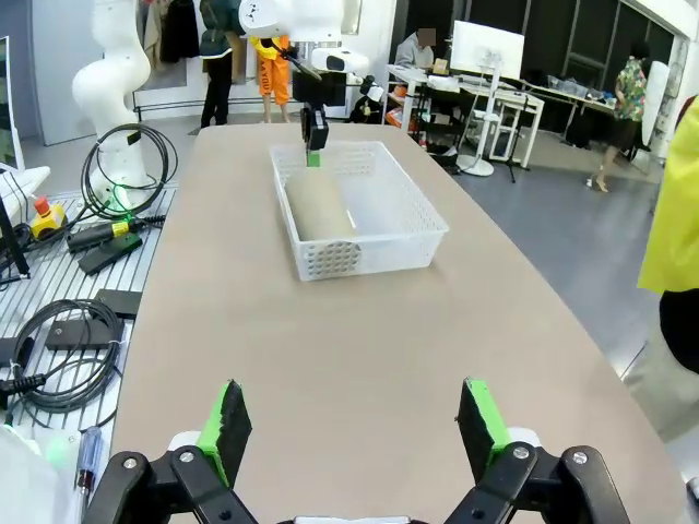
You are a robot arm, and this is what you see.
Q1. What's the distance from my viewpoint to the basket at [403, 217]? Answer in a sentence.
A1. The basket at [403, 217] has a depth from the camera of 26.4 inches.

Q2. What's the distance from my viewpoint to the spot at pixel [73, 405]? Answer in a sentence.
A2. The spot at pixel [73, 405] has a depth from the camera of 18.4 inches.

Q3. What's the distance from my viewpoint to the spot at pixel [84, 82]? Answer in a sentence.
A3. The spot at pixel [84, 82] has a depth from the camera of 25.0 inches.

